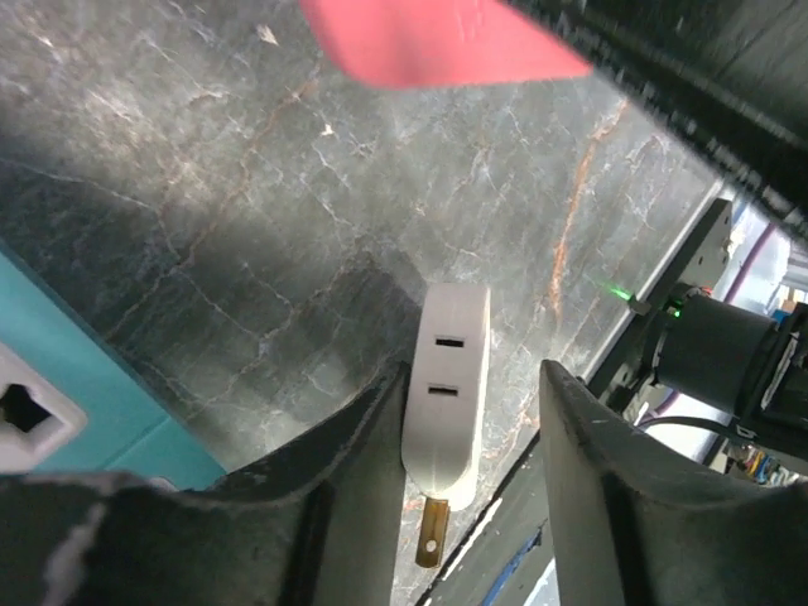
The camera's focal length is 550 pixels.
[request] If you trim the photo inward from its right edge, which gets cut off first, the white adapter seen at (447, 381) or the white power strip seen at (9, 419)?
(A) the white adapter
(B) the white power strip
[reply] (A) the white adapter
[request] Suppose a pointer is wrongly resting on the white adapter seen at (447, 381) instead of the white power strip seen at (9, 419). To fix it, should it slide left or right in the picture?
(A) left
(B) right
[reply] (A) left
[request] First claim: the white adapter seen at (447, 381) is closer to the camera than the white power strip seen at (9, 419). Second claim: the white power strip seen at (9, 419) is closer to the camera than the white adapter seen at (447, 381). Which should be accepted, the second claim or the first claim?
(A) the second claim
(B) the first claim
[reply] (A) the second claim
